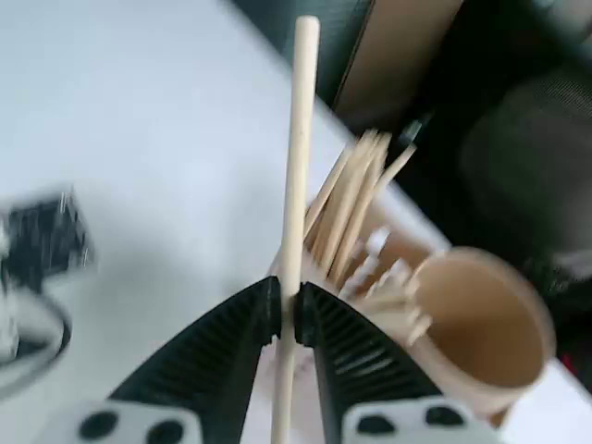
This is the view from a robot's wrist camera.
(1) Report the depth value at the surface at [34, 288]. Tell me briefly.
Solution: Depth: 311 mm.
(2) Depth of the surface at [168, 374] from the viewer? Tell me briefly.
Solution: 93 mm.
(3) Measure how much further back the surface at [83, 66] is relative to the surface at [37, 244]. Tell me briefly.
Solution: by 102 mm
(4) The surface at [3, 127] closer than 270 mm to the lens?
Solution: No.
(5) Find the real distance, not the image one, between the surface at [28, 401] and the surface at [34, 288]. Tell me briefly.
Solution: Approximately 82 mm.
(6) Please tell me the depth of the surface at [28, 401] as seen from the camera. Tell me briefly.
Solution: That's 270 mm.
(7) How far into the scene is the surface at [257, 103], counting from the camera? Tell me briefly.
Solution: Estimated at 499 mm.
(8) How much is the distance from the surface at [37, 244] to the surface at [83, 66]? Tell me briefly.
Solution: About 206 mm, straight-line.
